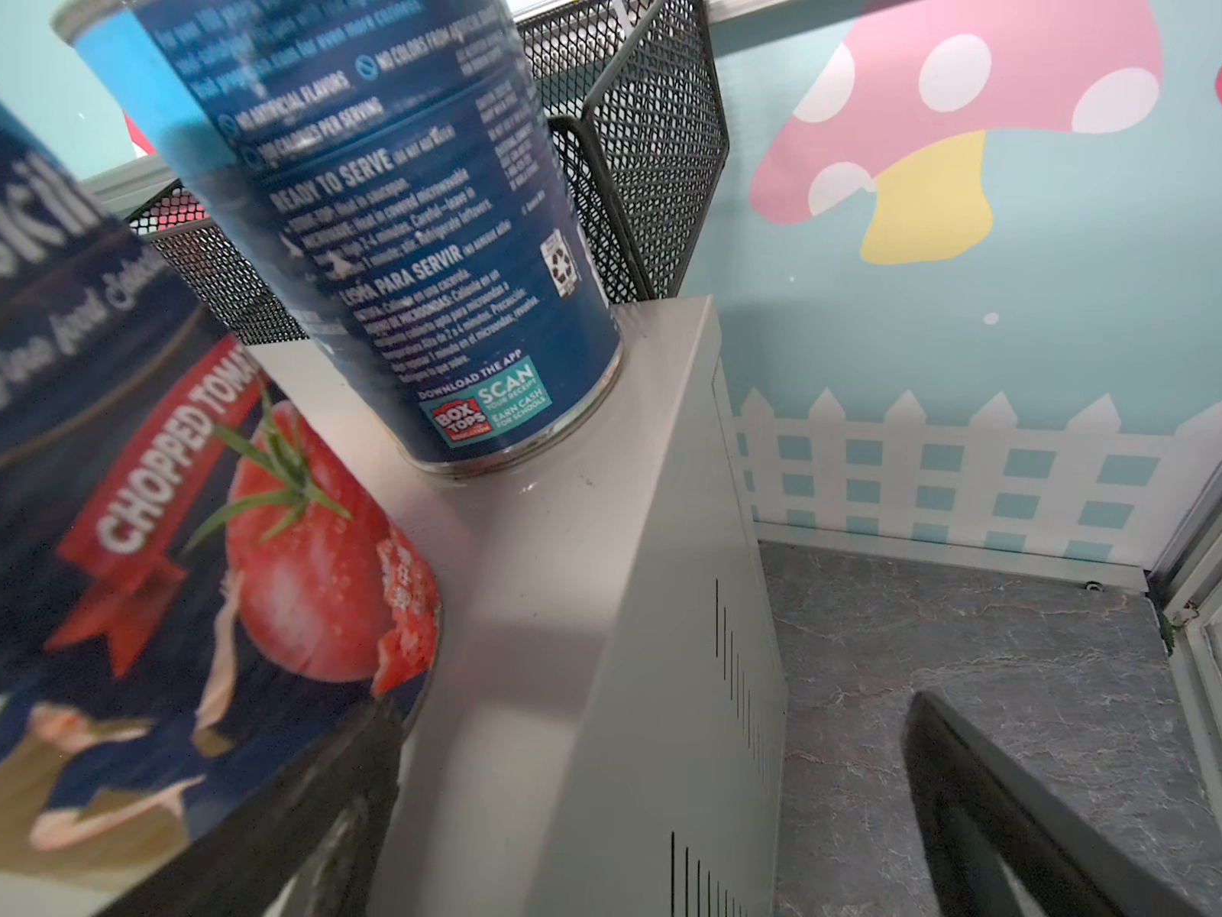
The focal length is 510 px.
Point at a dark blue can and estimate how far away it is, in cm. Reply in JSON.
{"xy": [344, 122], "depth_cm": 9.5}
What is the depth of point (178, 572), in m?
0.069
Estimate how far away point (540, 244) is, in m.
0.128
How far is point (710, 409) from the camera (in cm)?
18.0
